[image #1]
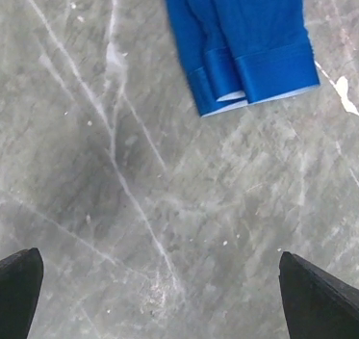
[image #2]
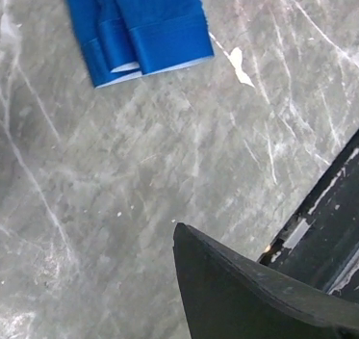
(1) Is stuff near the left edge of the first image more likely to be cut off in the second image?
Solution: Yes
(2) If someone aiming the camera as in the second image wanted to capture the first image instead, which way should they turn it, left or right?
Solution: Left
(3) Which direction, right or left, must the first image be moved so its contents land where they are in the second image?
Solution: Left
